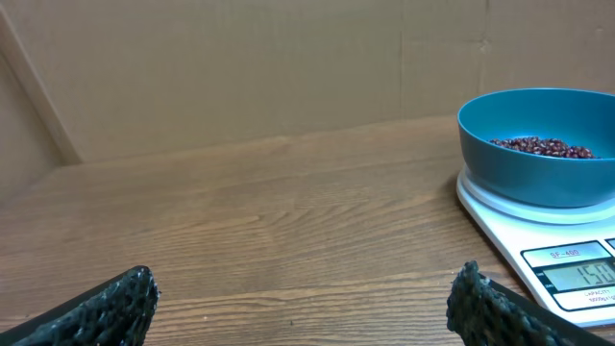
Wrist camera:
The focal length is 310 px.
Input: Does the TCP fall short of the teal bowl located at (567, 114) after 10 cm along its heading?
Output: yes
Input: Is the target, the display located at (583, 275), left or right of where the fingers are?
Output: right
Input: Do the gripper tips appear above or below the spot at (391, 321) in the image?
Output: above
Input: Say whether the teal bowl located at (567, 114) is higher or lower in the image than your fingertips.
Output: higher
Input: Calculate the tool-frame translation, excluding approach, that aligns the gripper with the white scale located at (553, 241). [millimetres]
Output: right by 213 mm and down by 99 mm
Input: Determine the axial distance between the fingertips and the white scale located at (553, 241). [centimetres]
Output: approx. 14.5 cm
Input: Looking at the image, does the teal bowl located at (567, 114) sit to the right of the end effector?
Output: yes
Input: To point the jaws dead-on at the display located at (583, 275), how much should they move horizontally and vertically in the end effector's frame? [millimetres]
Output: right by 216 mm and down by 106 mm
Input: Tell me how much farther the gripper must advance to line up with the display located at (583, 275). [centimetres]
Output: approx. 11.2 cm
